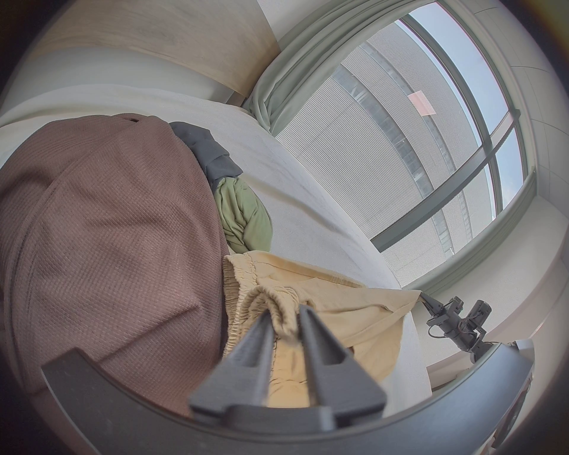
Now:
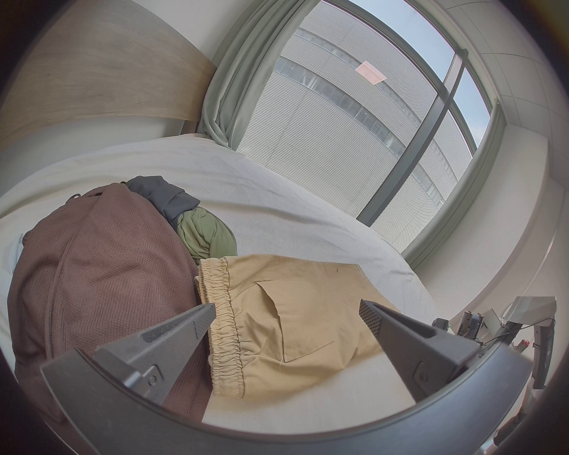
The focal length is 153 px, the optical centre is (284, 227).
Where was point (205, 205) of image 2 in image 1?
[244, 179]
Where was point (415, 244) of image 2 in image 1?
[417, 283]
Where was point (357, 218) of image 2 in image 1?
[371, 240]
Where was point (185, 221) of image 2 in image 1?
[226, 187]
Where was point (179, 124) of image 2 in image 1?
[227, 93]
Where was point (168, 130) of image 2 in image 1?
[215, 95]
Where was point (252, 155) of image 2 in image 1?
[290, 147]
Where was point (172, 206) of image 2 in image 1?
[216, 165]
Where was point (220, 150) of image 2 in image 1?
[262, 132]
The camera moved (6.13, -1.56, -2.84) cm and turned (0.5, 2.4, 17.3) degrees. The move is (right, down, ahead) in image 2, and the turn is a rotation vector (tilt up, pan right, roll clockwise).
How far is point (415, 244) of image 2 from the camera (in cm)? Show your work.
Match in image 1: (417, 283)
Lens distortion: too large to triangulate
Depth: about 139.1 cm
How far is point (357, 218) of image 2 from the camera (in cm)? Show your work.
Match in image 1: (371, 240)
Lens distortion: too large to triangulate
Depth: about 143.6 cm
